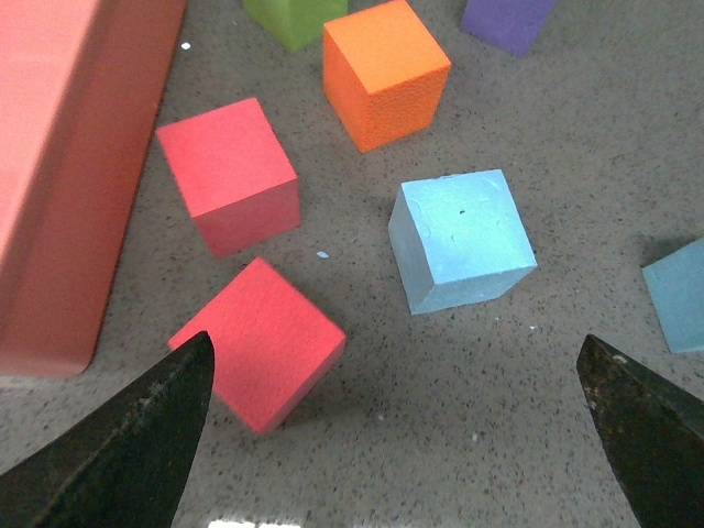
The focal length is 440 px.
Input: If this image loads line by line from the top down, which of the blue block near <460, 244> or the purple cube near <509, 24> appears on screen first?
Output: the purple cube
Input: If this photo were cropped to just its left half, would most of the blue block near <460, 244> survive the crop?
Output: no
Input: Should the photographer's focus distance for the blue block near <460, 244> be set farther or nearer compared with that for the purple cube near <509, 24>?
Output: nearer
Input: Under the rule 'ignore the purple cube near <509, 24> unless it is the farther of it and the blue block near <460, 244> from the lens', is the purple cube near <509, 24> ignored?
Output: no
